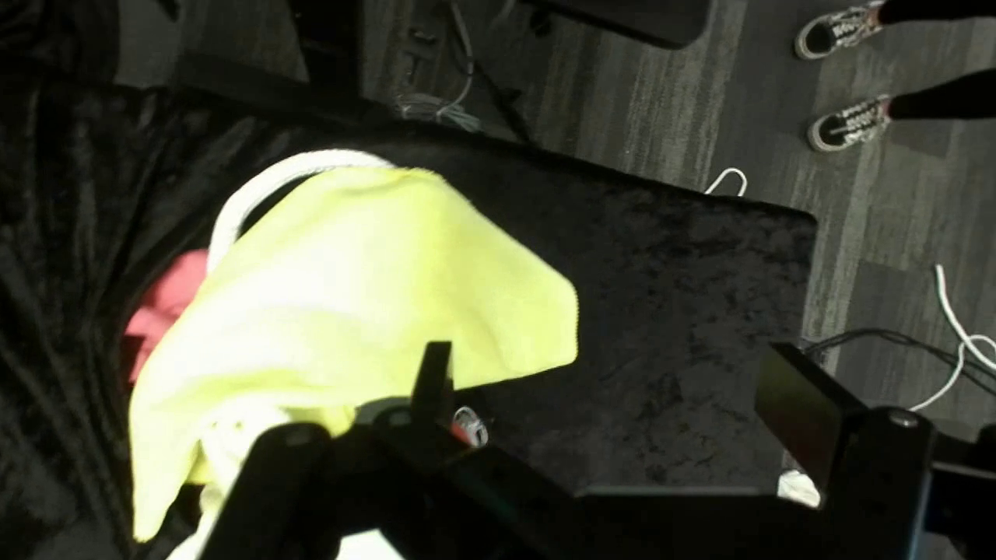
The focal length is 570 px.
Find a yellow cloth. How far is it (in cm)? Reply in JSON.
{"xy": [371, 271], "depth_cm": 34.7}
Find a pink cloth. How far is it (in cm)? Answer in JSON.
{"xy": [167, 298], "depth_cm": 36.6}
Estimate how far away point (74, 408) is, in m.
0.36
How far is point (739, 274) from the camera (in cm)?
46.6
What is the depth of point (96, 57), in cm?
110.7
